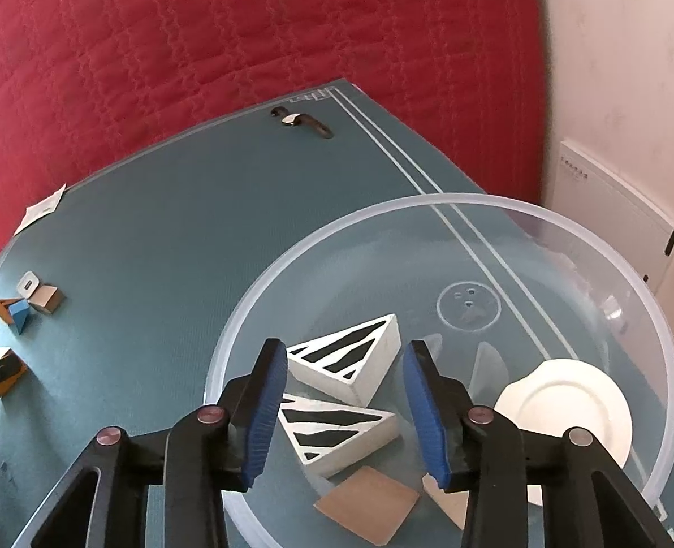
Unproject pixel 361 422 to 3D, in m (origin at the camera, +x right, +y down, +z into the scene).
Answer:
(0.009, 0.059, 0.131)

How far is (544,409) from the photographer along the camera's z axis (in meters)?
0.12

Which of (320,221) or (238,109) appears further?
(238,109)

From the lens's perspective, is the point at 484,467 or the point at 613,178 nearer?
the point at 484,467

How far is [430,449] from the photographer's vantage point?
0.254ft

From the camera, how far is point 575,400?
0.12 metres

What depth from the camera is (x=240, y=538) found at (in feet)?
0.41

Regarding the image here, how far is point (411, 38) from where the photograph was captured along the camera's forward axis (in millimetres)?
564

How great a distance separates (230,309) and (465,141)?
0.70 metres

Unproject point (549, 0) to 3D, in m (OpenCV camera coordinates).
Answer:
(0.498, -0.631, 0.507)

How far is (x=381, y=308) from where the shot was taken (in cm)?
20.5

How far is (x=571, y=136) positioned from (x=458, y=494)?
2.898 ft

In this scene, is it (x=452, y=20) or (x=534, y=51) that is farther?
(x=534, y=51)

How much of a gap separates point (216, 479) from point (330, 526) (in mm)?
93

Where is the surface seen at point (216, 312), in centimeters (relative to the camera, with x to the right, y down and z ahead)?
(-8.5, 2.7, 23.4)

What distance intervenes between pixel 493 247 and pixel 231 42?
1.941ft

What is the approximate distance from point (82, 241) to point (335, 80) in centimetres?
52.6

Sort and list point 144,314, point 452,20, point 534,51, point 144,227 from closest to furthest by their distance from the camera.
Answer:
point 144,314, point 144,227, point 452,20, point 534,51

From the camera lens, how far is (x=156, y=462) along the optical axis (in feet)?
0.22

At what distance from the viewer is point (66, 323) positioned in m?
0.26

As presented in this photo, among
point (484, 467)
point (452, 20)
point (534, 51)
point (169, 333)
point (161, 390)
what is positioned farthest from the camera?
point (534, 51)

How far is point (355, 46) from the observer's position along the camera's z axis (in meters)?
0.56

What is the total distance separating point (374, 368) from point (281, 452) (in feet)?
0.21
